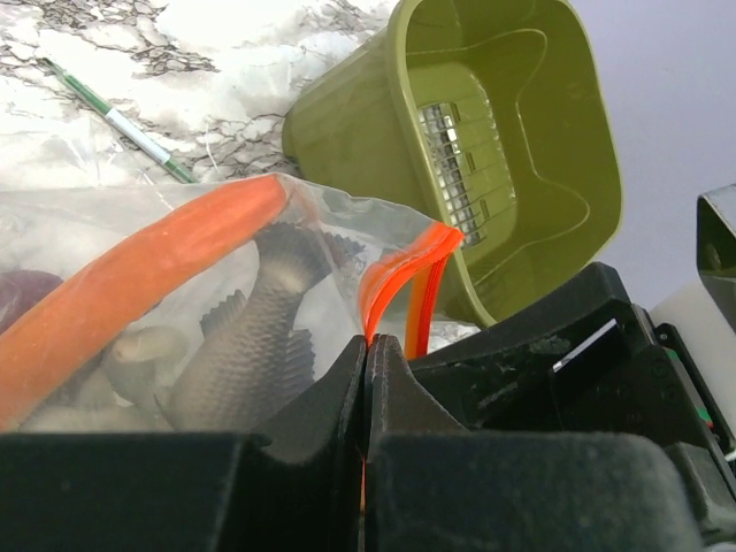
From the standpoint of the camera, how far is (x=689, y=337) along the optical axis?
0.17m

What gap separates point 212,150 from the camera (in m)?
0.41

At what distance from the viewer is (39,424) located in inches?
9.17

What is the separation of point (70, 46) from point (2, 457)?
397mm

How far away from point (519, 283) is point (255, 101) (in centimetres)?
32.1

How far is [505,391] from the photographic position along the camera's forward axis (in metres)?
0.20

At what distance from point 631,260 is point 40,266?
761mm

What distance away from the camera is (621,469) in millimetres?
32

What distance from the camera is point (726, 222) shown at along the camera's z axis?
0.14 m

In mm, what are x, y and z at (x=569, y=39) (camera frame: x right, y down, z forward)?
(237, -277, 571)

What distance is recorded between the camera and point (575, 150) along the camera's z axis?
0.63 meters

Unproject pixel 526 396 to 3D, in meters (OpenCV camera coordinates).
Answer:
(0.064, 0.049, 0.198)

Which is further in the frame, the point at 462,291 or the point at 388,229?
the point at 462,291

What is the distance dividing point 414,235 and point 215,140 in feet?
0.93

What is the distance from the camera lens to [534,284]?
1.687 feet

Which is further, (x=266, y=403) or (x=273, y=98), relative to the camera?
(x=273, y=98)

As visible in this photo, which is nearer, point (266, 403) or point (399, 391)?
point (399, 391)
